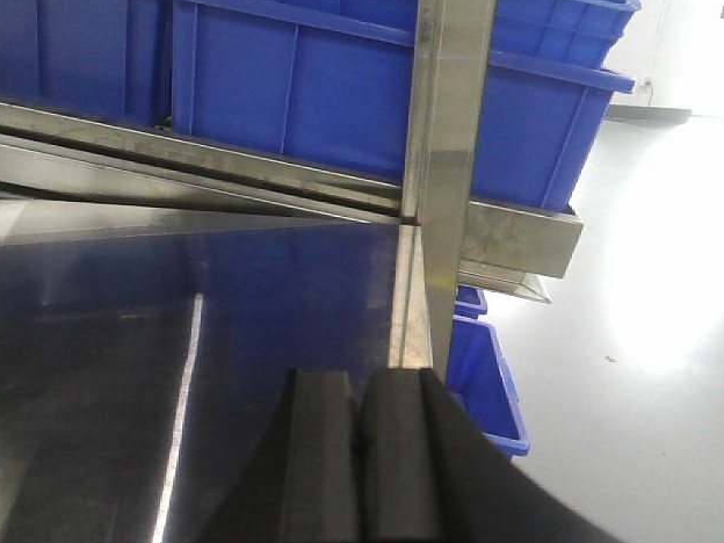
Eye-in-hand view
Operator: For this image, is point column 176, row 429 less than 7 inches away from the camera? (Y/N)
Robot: N
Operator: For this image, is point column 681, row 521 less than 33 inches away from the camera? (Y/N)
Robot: N
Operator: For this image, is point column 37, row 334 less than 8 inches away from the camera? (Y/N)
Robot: N
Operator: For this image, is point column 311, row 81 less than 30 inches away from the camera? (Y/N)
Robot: Y
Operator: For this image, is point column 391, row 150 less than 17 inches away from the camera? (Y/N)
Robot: N
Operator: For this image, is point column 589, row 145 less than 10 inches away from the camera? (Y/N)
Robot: N
